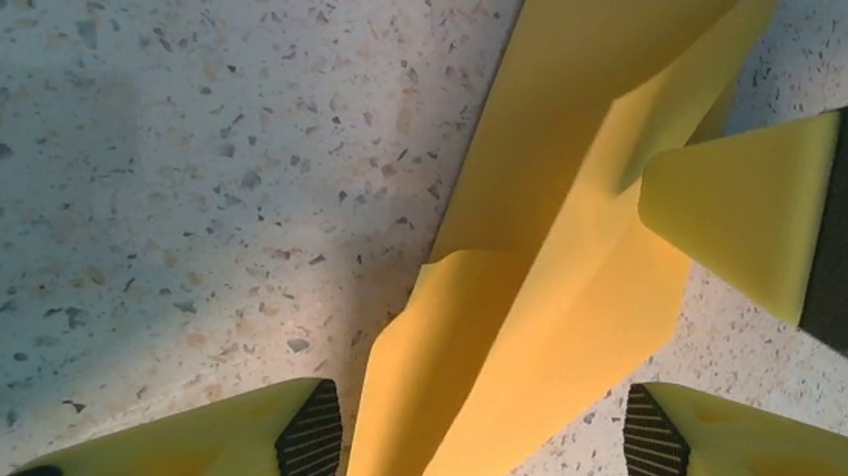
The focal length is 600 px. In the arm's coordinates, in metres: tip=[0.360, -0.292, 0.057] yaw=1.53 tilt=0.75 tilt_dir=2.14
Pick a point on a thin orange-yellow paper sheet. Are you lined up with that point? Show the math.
Thin orange-yellow paper sheet: at (544, 297)
Going straight down, the gripper lands at: (373, 344)
Offset right in the image ≈ 0.038 m
Offset up in the image ≈ 0.007 m
Image right, in the arm's axes = (cos(yaw), sin(yaw)) = (cos(1.53), sin(1.53)) = (0.041, 0.999)
Image up, in the arm's axes = (-sin(yaw), cos(yaw)) = (-0.999, 0.041)
Move = offset right × image right + offset up × image up = 0.038 × (0.041, 0.999) + 0.007 × (-0.999, 0.041) = (-0.005, 0.038) m
Target = tip + move = (0.360, -0.292) + (-0.005, 0.038) = (0.355, -0.254) m
Distance to move = √((-0.005)² + 0.038²) = 0.038 m
Lined up (within 0.02 m)? 0.038 ≥ 0.02, so no
